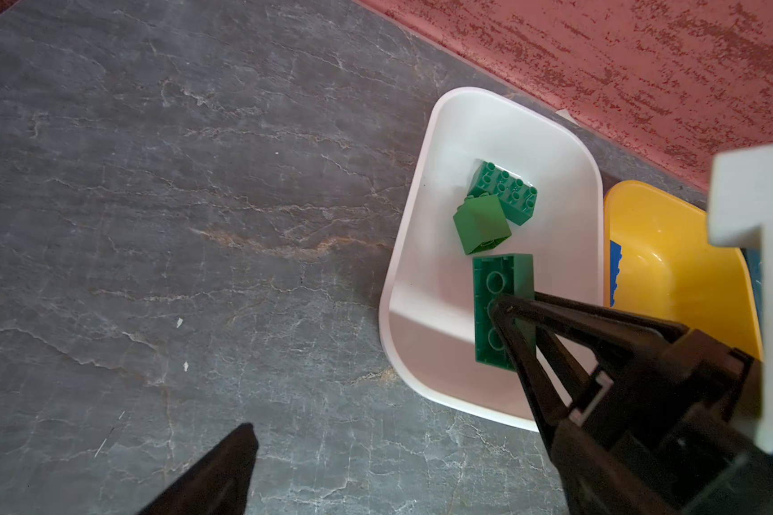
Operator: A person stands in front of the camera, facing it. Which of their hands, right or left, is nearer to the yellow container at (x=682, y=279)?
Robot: left
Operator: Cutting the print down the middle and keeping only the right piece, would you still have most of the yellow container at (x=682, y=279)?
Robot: yes
